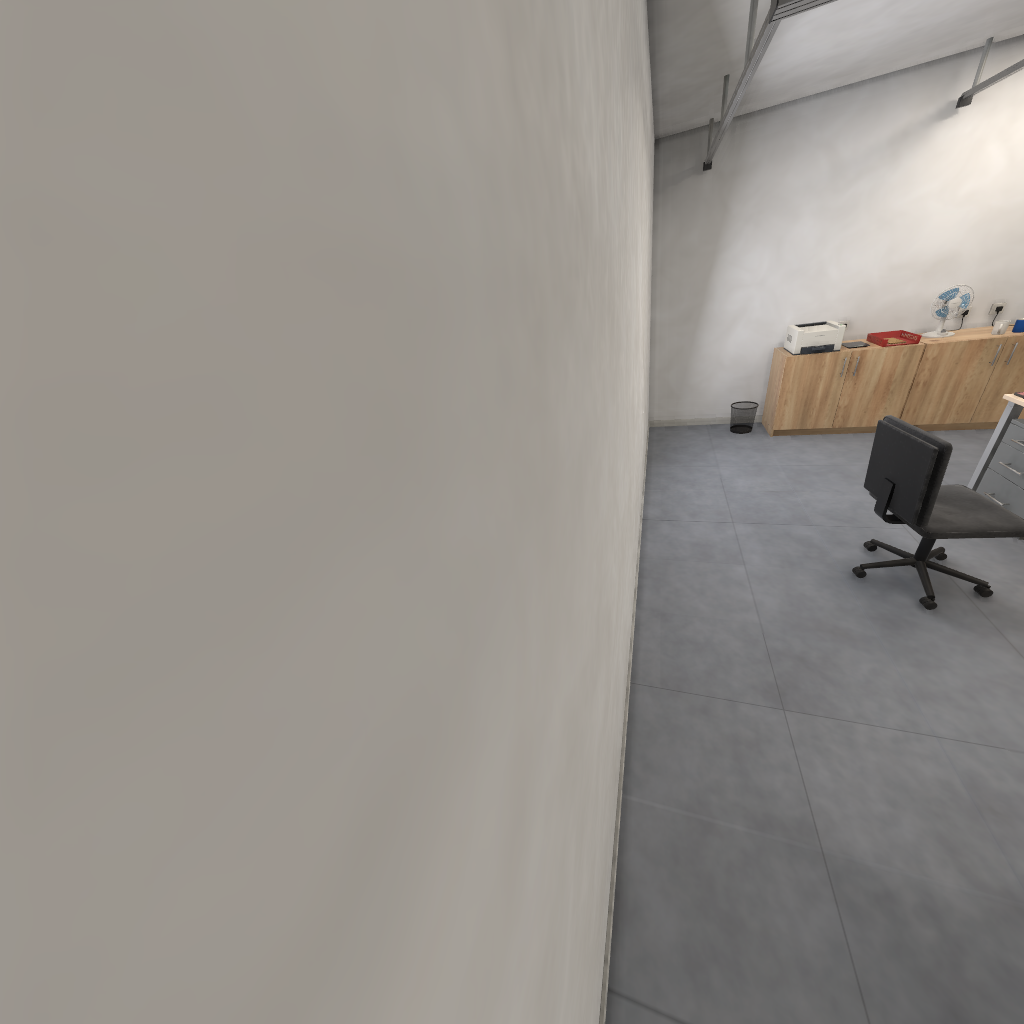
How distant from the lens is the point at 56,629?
0.064m

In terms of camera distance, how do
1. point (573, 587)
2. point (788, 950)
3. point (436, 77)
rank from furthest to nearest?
point (788, 950), point (573, 587), point (436, 77)

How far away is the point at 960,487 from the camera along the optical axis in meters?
2.060

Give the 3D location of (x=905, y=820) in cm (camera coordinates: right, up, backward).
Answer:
(133.3, -104.5, -130.1)

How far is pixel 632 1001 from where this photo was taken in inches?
42.06

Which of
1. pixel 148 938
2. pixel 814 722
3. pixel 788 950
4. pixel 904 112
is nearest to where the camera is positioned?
pixel 148 938

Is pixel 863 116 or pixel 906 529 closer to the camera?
pixel 906 529

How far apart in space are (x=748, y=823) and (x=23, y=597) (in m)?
1.925

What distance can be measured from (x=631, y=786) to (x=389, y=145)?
190.2 cm

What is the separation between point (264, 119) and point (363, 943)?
0.255 meters

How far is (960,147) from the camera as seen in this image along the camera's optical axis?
9.781 feet

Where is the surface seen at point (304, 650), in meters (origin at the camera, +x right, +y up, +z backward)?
(-0.059, -0.040, -0.110)

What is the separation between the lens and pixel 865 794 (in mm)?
1377

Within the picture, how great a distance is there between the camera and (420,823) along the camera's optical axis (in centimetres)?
17.0

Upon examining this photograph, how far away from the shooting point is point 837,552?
243.1 cm

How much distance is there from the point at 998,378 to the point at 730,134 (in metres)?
3.076

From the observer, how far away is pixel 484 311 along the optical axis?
216 mm

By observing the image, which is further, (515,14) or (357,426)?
(515,14)

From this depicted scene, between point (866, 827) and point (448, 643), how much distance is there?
1.941 metres

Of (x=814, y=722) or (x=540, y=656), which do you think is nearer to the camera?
(x=540, y=656)

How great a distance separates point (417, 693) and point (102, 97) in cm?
18.2

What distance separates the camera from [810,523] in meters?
2.717

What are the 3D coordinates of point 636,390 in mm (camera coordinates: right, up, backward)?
(592, 578, -1826)
